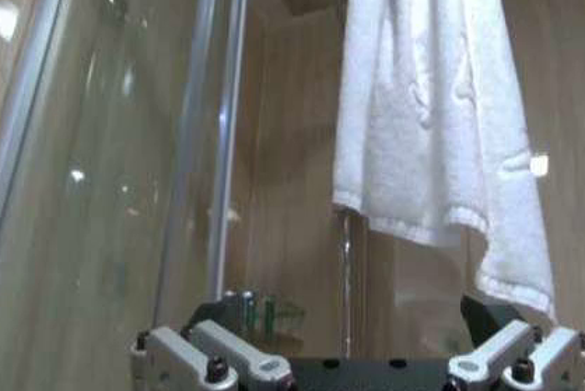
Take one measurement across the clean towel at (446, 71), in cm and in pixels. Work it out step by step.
Actual span ≈ 25.1 cm
Edges: (341, 91), (512, 60)
Span in the image = sqrt((512 - 341)^2 + (91 - 60)^2) = 174 px
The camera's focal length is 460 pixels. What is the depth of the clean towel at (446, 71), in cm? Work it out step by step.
Distance = focal length * actual span / span in the image = 460 * 25.1 / 174 = 66.4 cm
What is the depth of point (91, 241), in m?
0.690
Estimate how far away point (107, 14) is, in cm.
92.9
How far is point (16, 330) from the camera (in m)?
0.680
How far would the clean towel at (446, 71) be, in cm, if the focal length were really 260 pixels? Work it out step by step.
Distance = focal length * actual span / span in the image = 260 * 25.1 / 174 = 37.5 cm
